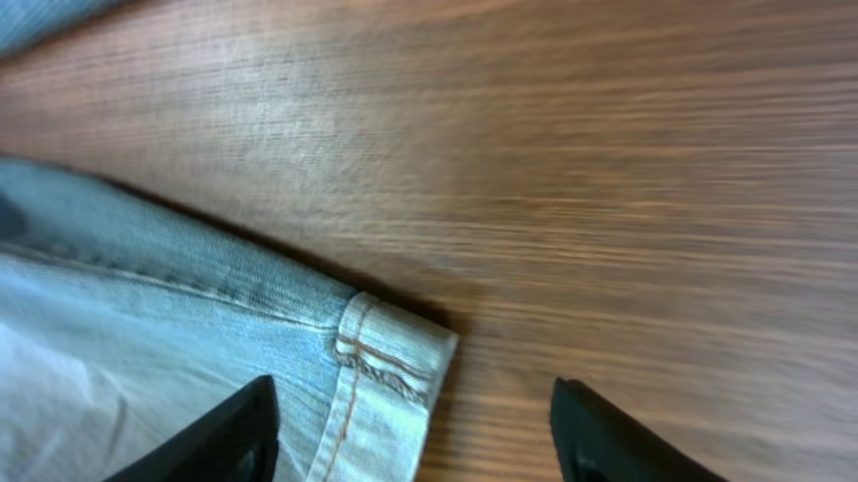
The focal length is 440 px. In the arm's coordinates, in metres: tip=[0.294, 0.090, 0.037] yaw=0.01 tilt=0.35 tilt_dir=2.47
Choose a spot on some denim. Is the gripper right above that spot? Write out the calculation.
Denim: pixel (156, 309)
Where the gripper would land: (467, 316)
Offset right in the image ≈ -0.126 m
Offset up in the image ≈ -0.011 m
Image right, in the arm's axes = (cos(yaw), sin(yaw)) = (cos(0.01), sin(0.01)) = (1.000, 0.010)
Image up, in the arm's axes = (-sin(yaw), cos(yaw)) = (-0.010, 1.000)
Move = offset right × image right + offset up × image up = -0.126 × (1.000, 0.010) + (-0.011) × (-0.010, 1.000) = (-0.126, -0.012) m
New position = tip + move = (0.294, 0.090) + (-0.126, -0.012) = (0.168, 0.078) m
Distance to move = √((-0.126)² + (-0.012)²) = 0.127 m
Lined up (within 0.02 m)? 0.127 ≥ 0.02, so no
